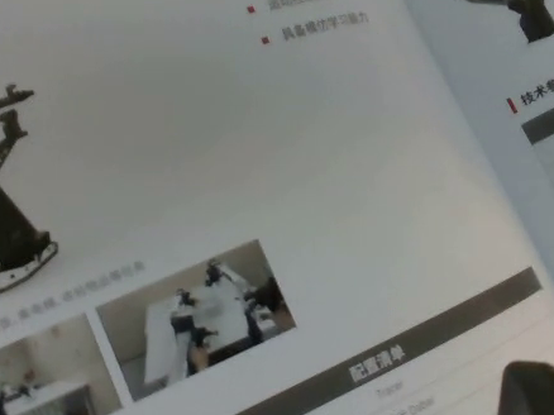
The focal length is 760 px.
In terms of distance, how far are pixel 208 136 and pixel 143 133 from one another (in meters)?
0.017

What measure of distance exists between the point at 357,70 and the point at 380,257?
0.057 meters

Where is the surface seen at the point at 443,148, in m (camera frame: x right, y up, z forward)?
(0.049, 0.017, 0.229)

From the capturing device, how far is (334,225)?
8.31 inches

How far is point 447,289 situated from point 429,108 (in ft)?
0.181

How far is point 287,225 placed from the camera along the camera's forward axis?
0.681 feet

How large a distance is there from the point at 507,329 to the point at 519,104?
7.1 centimetres

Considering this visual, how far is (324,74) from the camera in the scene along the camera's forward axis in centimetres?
22.4

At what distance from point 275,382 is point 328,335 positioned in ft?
0.063

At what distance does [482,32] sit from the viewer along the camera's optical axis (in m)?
0.243

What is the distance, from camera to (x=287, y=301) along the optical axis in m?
0.202

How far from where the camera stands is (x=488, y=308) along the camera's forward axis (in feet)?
0.713

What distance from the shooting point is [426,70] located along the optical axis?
0.769ft

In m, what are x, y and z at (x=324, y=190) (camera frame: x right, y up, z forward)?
(0.013, 0.005, 0.213)

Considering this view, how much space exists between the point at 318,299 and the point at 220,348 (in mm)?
30

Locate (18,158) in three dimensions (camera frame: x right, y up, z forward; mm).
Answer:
(-66, 12, 194)

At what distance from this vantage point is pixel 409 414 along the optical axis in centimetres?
20.2

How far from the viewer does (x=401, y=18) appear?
0.237m
